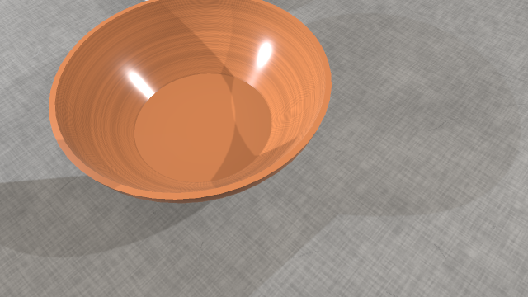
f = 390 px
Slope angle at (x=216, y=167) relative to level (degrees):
0
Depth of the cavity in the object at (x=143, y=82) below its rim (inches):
1.8
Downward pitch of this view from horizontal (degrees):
56
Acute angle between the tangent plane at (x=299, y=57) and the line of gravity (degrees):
30
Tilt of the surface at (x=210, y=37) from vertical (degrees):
38
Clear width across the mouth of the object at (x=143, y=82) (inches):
6.2
